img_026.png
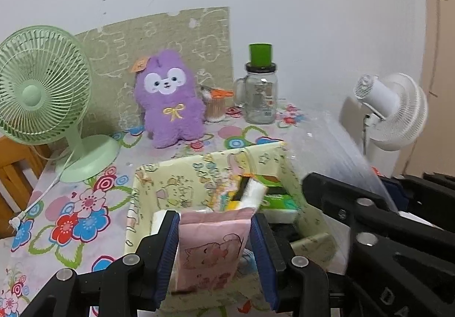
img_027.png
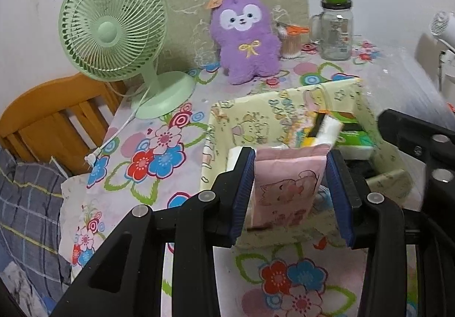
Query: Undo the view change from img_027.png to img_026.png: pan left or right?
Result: Left
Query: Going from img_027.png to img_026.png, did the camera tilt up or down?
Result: Up
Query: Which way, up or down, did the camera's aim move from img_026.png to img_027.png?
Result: Down
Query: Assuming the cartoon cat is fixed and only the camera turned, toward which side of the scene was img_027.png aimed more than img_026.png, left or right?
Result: Left
